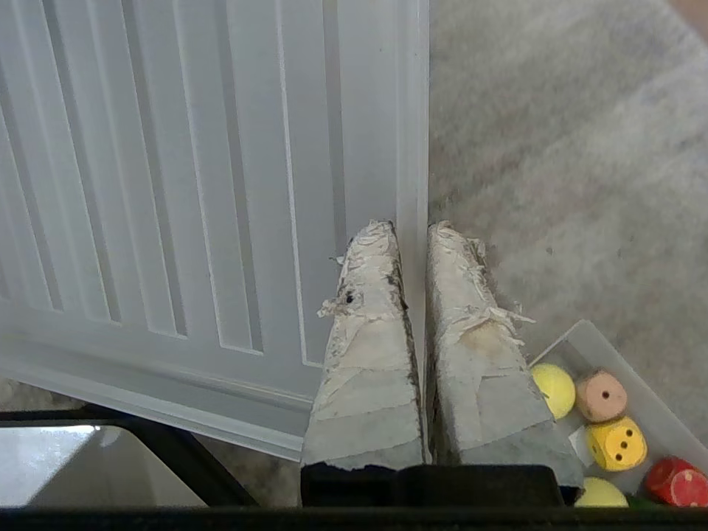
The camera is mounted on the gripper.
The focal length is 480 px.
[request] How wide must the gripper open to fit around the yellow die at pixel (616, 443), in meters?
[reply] 0.058 m
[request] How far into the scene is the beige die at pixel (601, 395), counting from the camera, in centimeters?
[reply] 52.9 cm
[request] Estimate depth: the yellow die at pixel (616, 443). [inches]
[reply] 20.4 in
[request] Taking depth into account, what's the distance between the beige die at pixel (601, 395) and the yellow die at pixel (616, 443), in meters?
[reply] 0.052 m
